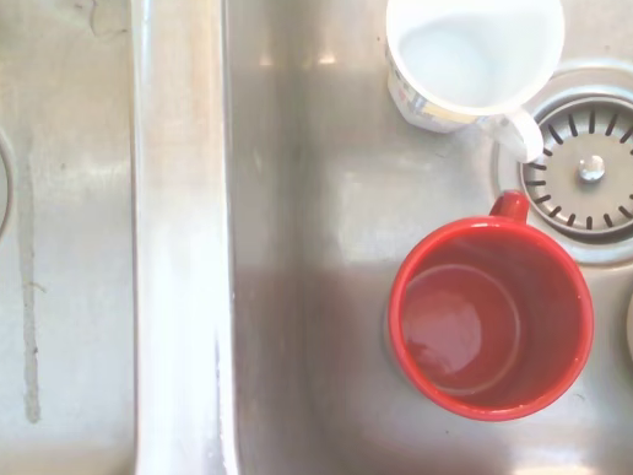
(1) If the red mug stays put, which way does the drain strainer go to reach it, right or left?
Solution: left
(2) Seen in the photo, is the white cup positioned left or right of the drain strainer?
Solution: left
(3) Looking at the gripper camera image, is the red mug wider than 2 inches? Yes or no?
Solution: yes
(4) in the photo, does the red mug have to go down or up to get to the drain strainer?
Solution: up
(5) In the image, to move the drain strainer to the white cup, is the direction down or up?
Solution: up
